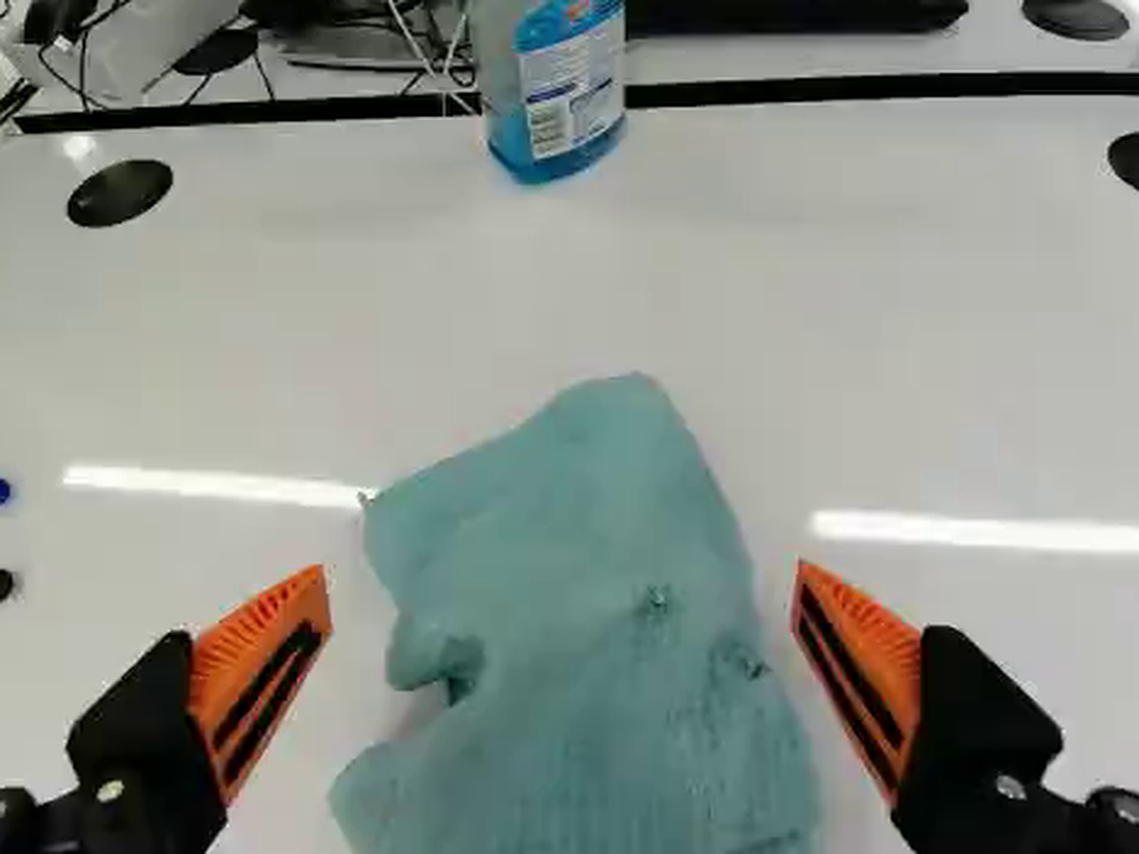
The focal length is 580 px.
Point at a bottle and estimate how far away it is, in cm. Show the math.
Pixel: (548, 1)
Endpoints: (470, 16), (620, 9)
Apparent span = sqrt((620 - 470)**2 + (16 - 9)**2) = 150 px
Actual span ~ 10.1 cm
Distance = focal length * actual span / apparent span = 580 * 10.1 / 150 = 39.1 cm
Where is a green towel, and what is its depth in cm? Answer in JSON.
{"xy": [592, 830], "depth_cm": 19.9}
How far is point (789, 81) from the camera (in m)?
0.491
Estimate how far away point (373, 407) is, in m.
0.356
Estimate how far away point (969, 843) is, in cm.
9.4
